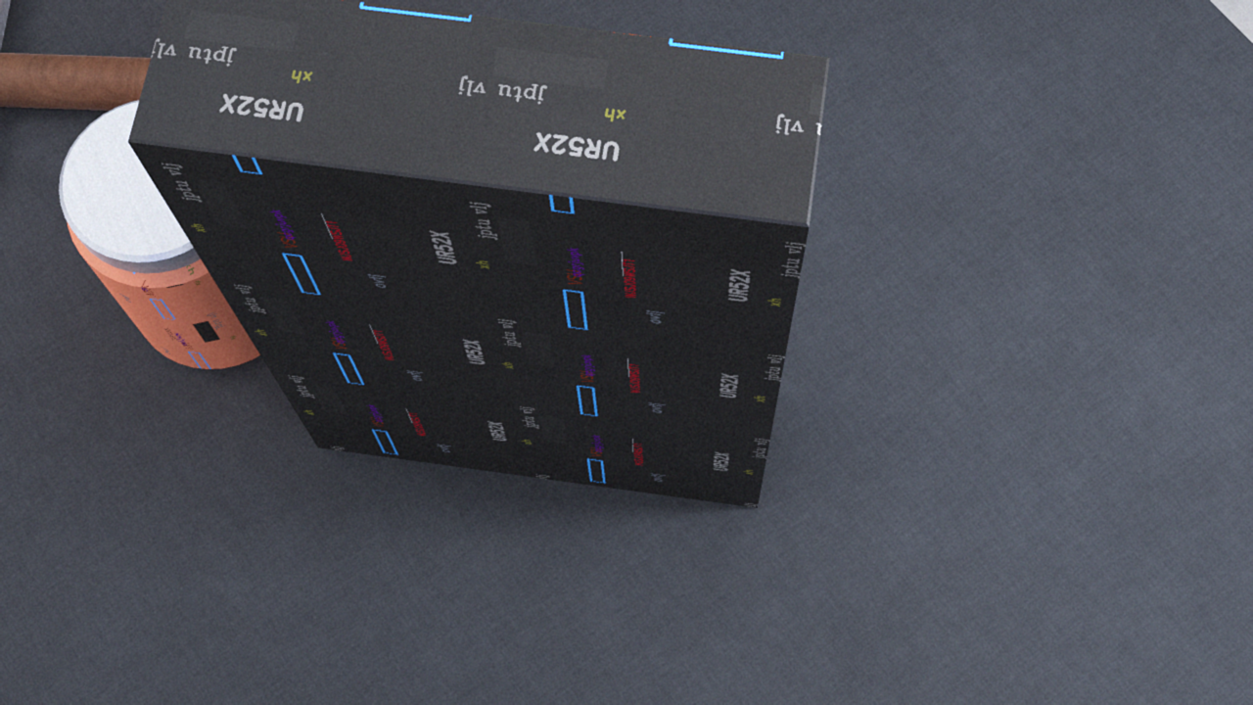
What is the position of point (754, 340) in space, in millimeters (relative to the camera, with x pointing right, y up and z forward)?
(41, 4, 564)

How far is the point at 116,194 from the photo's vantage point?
676 mm

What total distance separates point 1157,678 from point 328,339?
1.201 feet

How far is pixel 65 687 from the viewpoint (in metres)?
0.728

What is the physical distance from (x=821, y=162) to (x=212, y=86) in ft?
1.222

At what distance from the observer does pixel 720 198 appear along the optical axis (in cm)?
48.2

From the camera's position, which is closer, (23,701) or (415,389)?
(415,389)

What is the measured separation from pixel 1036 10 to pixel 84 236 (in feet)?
1.475

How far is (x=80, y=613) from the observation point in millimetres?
739

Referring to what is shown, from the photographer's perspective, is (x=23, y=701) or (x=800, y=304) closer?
(x=23, y=701)

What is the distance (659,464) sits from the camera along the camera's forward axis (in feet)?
2.328

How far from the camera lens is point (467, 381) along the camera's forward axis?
64.6cm

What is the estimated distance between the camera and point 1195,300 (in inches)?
30.64

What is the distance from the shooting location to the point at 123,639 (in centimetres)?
73.5

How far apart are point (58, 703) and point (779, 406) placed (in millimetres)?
329

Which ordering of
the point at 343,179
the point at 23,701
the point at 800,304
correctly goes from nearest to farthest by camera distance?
1. the point at 343,179
2. the point at 23,701
3. the point at 800,304

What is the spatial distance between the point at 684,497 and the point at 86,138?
28.5 centimetres

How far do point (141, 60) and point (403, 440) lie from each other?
22.8 centimetres

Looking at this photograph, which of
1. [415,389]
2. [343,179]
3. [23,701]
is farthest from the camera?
[23,701]

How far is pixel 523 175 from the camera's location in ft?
1.592

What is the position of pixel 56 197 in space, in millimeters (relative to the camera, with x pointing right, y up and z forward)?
(-264, 72, 808)

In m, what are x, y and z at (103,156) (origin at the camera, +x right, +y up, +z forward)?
(-0.204, 0.076, 0.681)

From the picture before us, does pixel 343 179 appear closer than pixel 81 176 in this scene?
Yes
